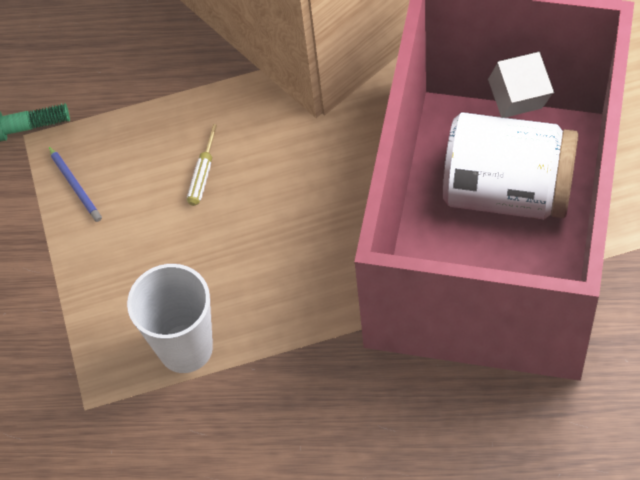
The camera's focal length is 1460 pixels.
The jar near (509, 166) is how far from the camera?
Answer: 4.4 ft
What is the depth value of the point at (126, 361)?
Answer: 4.5 ft
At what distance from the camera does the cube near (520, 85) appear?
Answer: 4.4 ft
